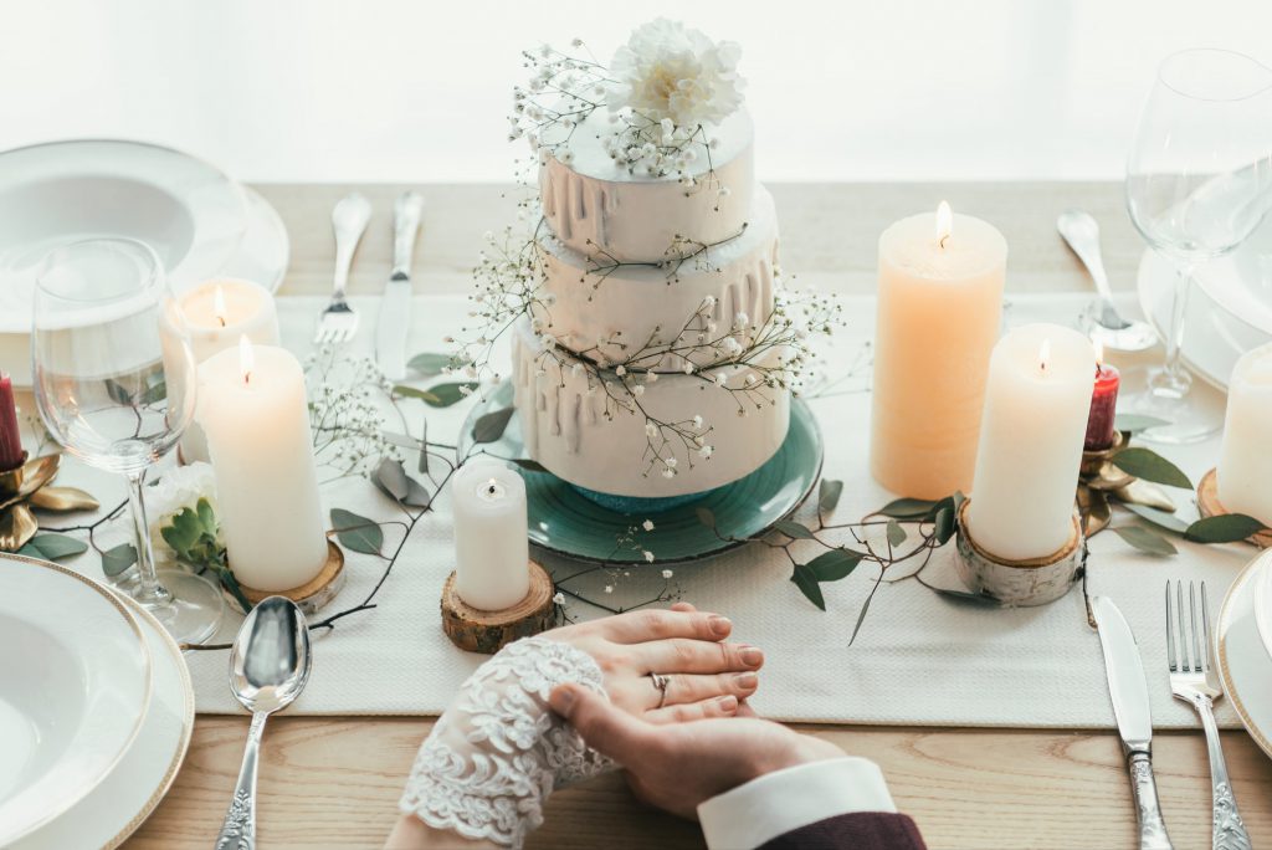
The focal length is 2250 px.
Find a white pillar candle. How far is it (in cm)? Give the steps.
Pixel: (262, 465)
Edge pixels: (242, 337), (285, 589)
Size in the image = sqrt((285 - 242)**2 + (589 - 337)**2) = 256 px
Physical size ~ 16.0 cm
Distance = focal length * physical size / size in the image = 2250 * 16.0 / 256 = 140.6 cm
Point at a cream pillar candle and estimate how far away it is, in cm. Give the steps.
Pixel: (934, 349)
Edge pixels: (916, 496), (949, 209)
Size in the image = sqrt((949 - 916)**2 + (496 - 209)**2) = 289 px
Physical size ~ 19.1 cm
Distance = focal length * physical size / size in the image = 2250 * 19.1 / 289 = 148.7 cm
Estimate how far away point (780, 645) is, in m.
1.41
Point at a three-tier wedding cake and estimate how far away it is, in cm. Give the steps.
Pixel: (645, 275)
Edge pixels: (634, 35), (660, 496)
Size in the image = sqrt((660 - 634)**2 + (496 - 35)**2) = 462 px
Physical size ~ 28.8 cm
Distance = focal length * physical size / size in the image = 2250 * 28.8 / 462 = 140.3 cm
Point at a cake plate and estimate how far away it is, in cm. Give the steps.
Pixel: (671, 525)
Edge pixels: (462, 456), (810, 491)
Size in the image = sqrt((810 - 462)**2 + (491 - 456)**2) = 350 px
Physical size ~ 23.2 cm
Distance = focal length * physical size / size in the image = 2250 * 23.2 / 350 = 149.1 cm
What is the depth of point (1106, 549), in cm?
147.6
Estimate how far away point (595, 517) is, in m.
1.49
